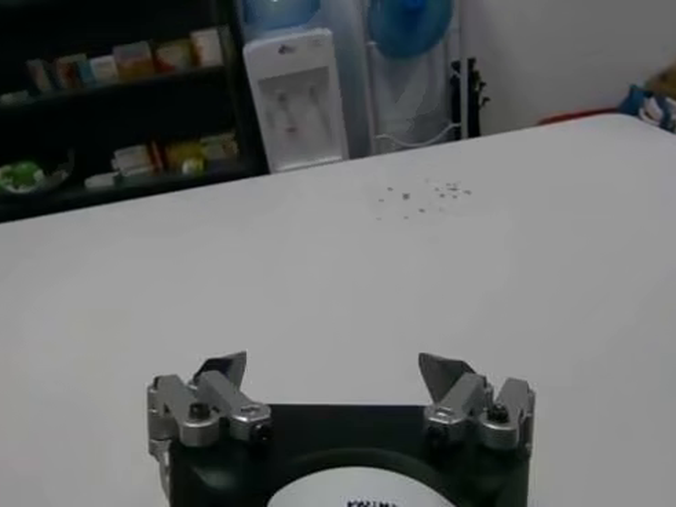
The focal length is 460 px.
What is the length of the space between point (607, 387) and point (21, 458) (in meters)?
0.384

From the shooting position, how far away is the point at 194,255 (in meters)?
0.499

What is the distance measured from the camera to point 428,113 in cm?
194.0

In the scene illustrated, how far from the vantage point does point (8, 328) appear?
43.0 centimetres

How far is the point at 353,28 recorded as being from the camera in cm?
175.8

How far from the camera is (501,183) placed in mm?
534

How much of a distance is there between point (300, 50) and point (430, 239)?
1202mm

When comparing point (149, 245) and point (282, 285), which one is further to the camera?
point (149, 245)

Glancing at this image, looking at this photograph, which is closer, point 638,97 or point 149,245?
point 149,245

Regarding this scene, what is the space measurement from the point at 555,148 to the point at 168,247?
49.8cm

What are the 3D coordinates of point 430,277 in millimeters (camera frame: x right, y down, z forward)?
(80, 21, 404)

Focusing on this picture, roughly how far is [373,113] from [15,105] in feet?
4.399

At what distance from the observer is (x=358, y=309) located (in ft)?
1.248

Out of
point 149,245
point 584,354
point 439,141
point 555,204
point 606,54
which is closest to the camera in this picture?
point 584,354

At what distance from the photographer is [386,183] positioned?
58.5 centimetres

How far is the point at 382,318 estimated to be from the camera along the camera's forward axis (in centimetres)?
36.6

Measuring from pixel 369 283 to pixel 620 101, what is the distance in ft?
6.657

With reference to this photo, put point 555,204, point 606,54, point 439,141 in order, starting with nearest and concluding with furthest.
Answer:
point 555,204 → point 439,141 → point 606,54

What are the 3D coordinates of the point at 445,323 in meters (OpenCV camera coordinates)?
(0.081, 0.053, 0.351)

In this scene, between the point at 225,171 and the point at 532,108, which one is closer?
the point at 225,171

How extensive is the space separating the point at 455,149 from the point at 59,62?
1762 millimetres

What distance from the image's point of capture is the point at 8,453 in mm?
299

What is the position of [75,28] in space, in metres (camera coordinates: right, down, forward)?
(-1.033, -0.884, 1.728)
